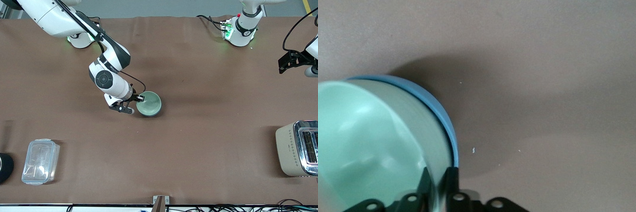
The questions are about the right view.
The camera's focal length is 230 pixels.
Q1. For pointing straight at the blue bowl @ <442, 116>, is the needed shift up or down in the camera frame?
(A) down
(B) up
A1. (B) up

Q2. How far are the tips of the gripper jaws from the green bowl @ <360, 143>?
(A) 8.3 cm
(B) 16.3 cm
(C) 4.3 cm
A2. (A) 8.3 cm

Q3. Could you work out how far sideways the hand needs to shift to line up with the blue bowl @ <442, 116> in cm?
A3. right by 0.1 cm

Q4. How far does the camera sit from the blue bowl @ <442, 116>?
(A) 16.3 cm
(B) 10.1 cm
A4. (A) 16.3 cm

